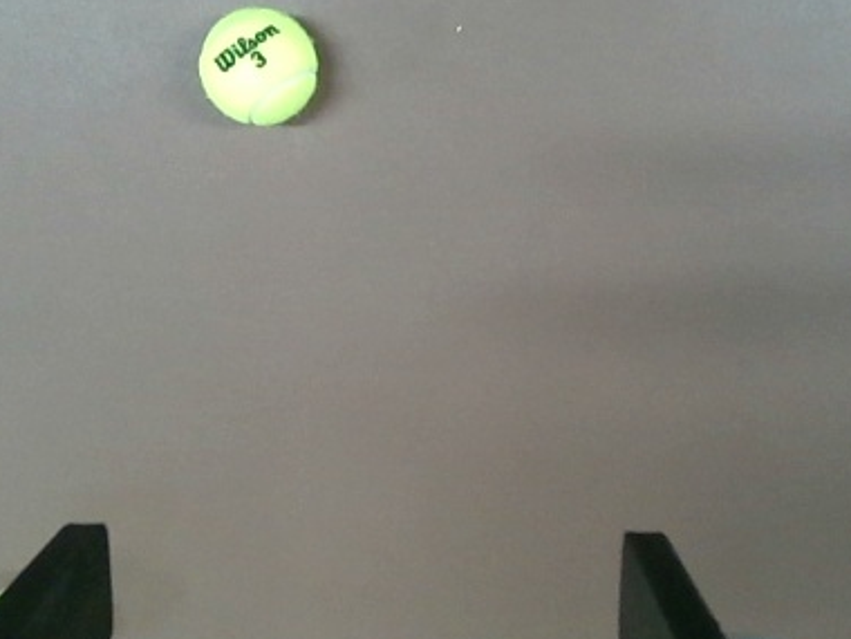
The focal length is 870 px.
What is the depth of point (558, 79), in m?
0.549
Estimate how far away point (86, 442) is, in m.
0.605
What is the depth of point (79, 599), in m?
0.139
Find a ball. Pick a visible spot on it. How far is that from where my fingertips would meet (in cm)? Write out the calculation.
Where the fingertips would meet: pixel (366, 580), depth ≈ 16.4 cm
Ball: pixel (258, 52), depth ≈ 49.0 cm
Forward = object depth - fingertip depth = 49.0 - 16.4 = 32.6 cm
Right of the fingertips ≈ -8.2 cm
Down from the fingertips ≈ -17.5 cm
Total distance = √(forward² + right² + down²) = √(32.6² + (-8.2)² + (-17.5)²) = 37.9 cm
